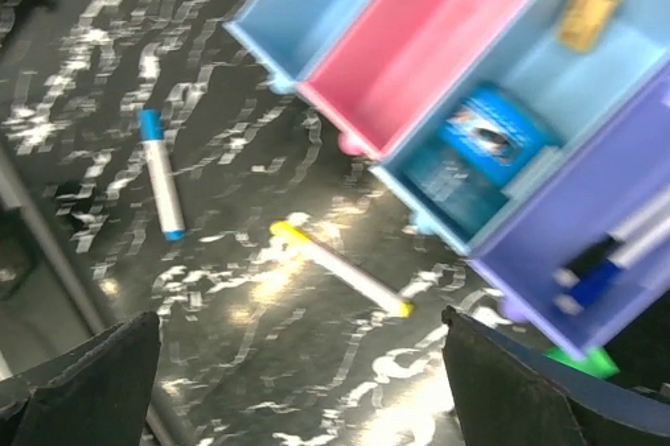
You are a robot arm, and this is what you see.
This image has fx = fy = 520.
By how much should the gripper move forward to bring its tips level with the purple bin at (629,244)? 12.0cm
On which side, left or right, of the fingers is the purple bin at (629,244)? Right
